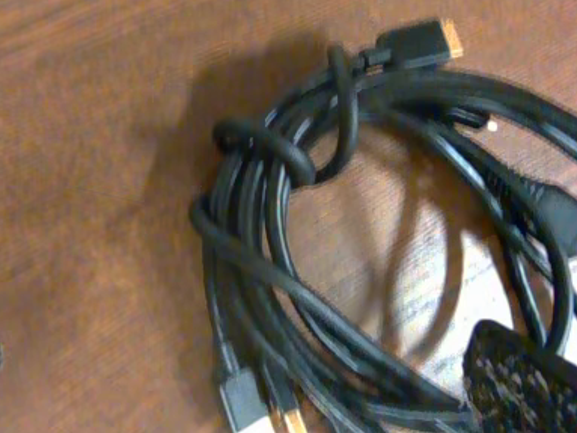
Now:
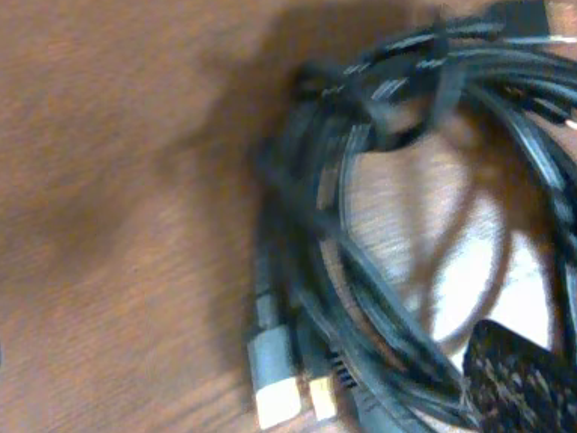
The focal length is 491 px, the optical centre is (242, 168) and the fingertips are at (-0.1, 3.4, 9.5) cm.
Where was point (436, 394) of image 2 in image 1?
[403, 407]
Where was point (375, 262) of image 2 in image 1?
[331, 288]
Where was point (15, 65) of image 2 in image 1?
out of view
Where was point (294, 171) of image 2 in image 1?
[229, 222]
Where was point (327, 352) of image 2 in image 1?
[293, 387]
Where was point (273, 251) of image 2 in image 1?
[225, 301]
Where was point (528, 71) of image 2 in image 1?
[432, 90]
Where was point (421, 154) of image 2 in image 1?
[355, 178]
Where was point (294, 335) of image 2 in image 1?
[261, 375]
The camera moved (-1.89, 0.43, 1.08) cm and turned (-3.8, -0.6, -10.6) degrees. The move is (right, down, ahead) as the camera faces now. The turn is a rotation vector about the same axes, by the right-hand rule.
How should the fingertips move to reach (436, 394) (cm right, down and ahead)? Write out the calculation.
Same point in image 1: (403, 407)
Lens distortion: small
Corrected for the turn = (403, 407) rotated by (3.8, 0.6, 10.6) degrees = (361, 394)
Disparity in x = 361 - 436 = -75 px
Pixels from centre = 361 - 242 = 119 px
Depth = (focal length * move right - pixels from centre * move ahead) / disparity = (491 * (-1.89) - 119 * 1.08) / (-75) = (-927.99 - 128.52) / (-75) = -1056.51 / (-75) = 14.1 cm
Right of the camera = (x - centre x) * depth / focal length = (436 - 242) * 14.1 / 491 = 5.6 cm
Down from the camera = (y - centre y) * depth / focal length = (394 - 168) * 14.1 / 491 = 6.5 cm
From the fingertips = (right, down, depth) - fingertips = (5.6, 6.5, 14.1) - (-0.1, 3.4, 9.5) = (5.7, 3.1, 4.6) cm
Between the fingers? no
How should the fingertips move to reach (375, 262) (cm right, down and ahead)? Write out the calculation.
Same point in image 1: (331, 288)
Lens distortion: small
Corrected for the turn = (331, 288) rotated by (3.8, 0.6, 10.6) degrees = (315, 269)
Disparity in x = 315 - 375 = -60 px
Pixels from centre = 315 - 242 = 73 px
Depth = (focal length * move right - pixels from centre * move ahead) / disparity = (491 * (-1.89) - 73 * 1.08) / (-60) = (-927.99 - 78.84) / (-60) = -1006.83 / (-60) = 16.8 cm
Right of the camera = (x - centre x) * depth / focal length = (375 - 242) * 16.8 / 491 = 4.6 cm
Down from the camera = (y - centre y) * depth / focal length = (262 - 168) * 16.8 / 491 = 3.2 cm
From the fingertips = (right, down, depth) - fingertips = (4.6, 3.2, 16.8) - (-0.1, 3.4, 9.5) = (4.7, -0.2, 7.3) cm
Between the fingers? no
